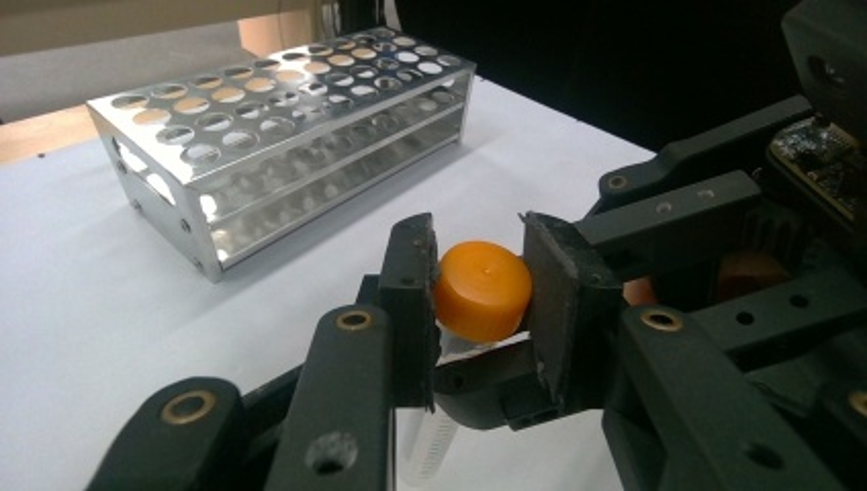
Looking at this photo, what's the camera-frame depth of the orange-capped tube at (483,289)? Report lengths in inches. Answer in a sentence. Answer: The orange-capped tube at (483,289) is at a depth of 3.5 inches.
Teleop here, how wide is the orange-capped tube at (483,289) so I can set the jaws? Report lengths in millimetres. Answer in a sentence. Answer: The width across the orange-capped tube at (483,289) works out to 19 millimetres.
